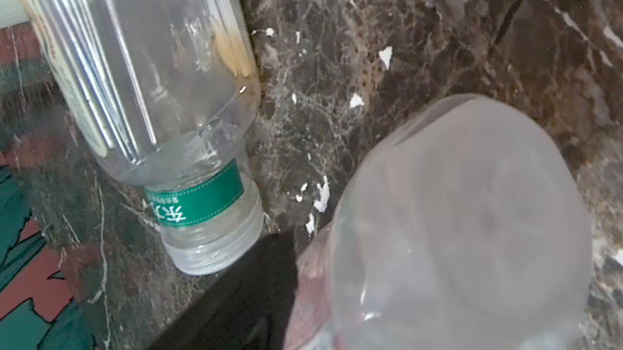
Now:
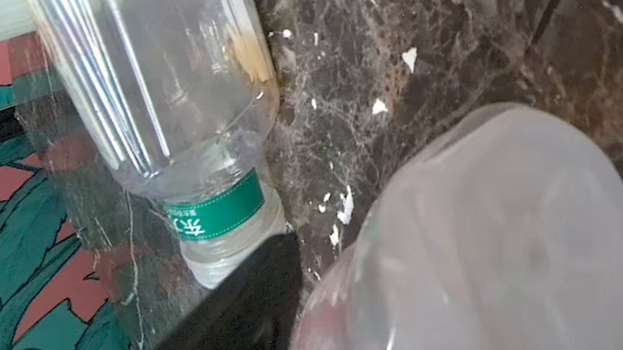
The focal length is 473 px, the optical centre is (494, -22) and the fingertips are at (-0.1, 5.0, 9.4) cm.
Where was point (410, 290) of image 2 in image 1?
[380, 247]
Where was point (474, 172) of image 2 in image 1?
[438, 150]
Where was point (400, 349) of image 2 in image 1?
[372, 296]
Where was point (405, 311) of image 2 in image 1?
[376, 265]
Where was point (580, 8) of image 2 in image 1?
[535, 13]
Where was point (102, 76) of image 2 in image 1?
[95, 67]
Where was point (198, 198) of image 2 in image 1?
[180, 187]
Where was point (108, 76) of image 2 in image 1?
[101, 67]
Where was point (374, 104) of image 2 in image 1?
[352, 98]
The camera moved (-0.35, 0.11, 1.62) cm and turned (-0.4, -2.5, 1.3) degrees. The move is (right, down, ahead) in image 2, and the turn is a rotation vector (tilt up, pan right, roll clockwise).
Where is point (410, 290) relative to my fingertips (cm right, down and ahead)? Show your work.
In image 1: (380, 247)
Lens distortion: small
Corrected for the turn = (380, 247) rotated by (0.4, 2.5, -1.3) degrees = (408, 242)
Parallax in y = 242 - 290 = -48 px
Pixels from centre = 242 - (-22) = 264 px
Depth = (focal length * move down - pixels from centre * move ahead) / parallax = (473 * 0.11 - 264 * 1.62) / (-48) = (52.03 - 427.68) / (-48) = -375.65 / (-48) = 7.8 cm
Right of the camera ≈ -1.4 cm
Down from the camera ≈ 4.8 cm
From the fingertips = (right, down, depth) - fingertips = (-1.4, 4.8, 7.8) - (-0.1, 5.0, 9.4) = (-1.3, -0.2, -1.6) cm
Would the fingertips close on that exact spot? yes
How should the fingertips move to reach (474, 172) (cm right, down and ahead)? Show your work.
In image 1: (438, 150)
Lens distortion: small
Corrected for the turn = (438, 150) rotated by (0.4, 2.5, -1.3) degrees = (463, 147)
Parallax in y = 147 - 172 = -25 px
Pixels from centre = 147 - (-22) = 169 px
Depth = (focal length * move down - pixels from centre * move ahead) / parallax = (473 * 0.11 - 169 * 1.62) / (-25) = (52.03 - 273.78) / (-25) = -221.75 / (-25) = 8.9 cm
Right of the camera ≈ -0.4 cm
Down from the camera ≈ 3.4 cm
From the fingertips = (right, down, depth) - fingertips = (-0.4, 3.4, 8.9) - (-0.1, 5.0, 9.4) = (-0.3, -1.6, -0.5) cm
Would the fingertips close on that exact spot? maybe
